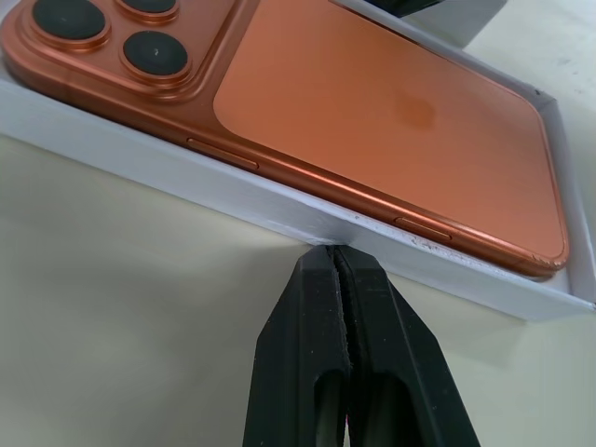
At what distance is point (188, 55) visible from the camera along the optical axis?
0.09 m

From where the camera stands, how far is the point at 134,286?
86mm

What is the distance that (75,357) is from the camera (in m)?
0.08

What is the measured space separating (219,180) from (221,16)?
48mm

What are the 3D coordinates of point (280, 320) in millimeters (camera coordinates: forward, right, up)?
(65, -3, -17)

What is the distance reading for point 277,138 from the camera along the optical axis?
8.8 cm

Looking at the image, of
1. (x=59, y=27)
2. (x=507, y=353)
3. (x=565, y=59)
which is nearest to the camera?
(x=59, y=27)

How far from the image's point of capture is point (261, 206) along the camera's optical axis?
0.09m

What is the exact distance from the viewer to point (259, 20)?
0.10 metres

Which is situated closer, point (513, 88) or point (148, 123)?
point (148, 123)

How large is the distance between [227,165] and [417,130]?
0.06 metres

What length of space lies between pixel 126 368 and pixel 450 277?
0.08 m

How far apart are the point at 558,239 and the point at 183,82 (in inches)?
4.36

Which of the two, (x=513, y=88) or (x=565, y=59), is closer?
(x=513, y=88)

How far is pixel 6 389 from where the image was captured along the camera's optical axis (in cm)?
7.1

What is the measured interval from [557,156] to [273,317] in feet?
0.41

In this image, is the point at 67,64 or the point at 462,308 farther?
the point at 462,308

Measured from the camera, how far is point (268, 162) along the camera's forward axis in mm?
85

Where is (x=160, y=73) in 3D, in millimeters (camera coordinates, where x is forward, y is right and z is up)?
(82, -31, 34)

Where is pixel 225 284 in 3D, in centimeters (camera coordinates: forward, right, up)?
(9.3, -1.8, -1.5)

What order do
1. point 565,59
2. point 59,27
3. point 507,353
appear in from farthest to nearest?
1. point 565,59
2. point 507,353
3. point 59,27

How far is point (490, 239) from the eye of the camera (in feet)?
0.31
